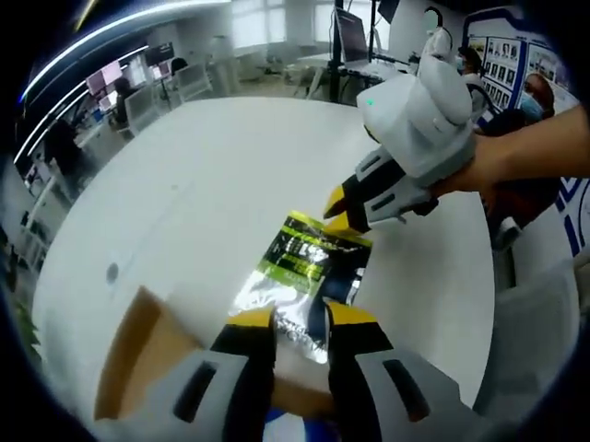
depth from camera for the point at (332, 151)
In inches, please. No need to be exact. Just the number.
14

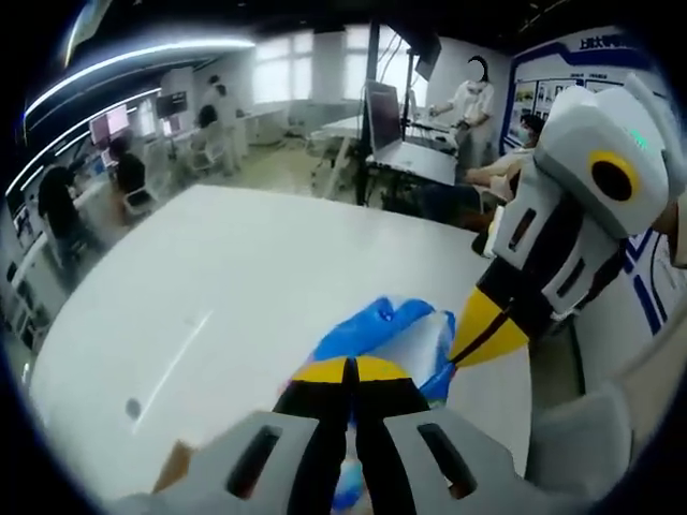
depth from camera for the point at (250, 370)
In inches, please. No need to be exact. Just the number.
11

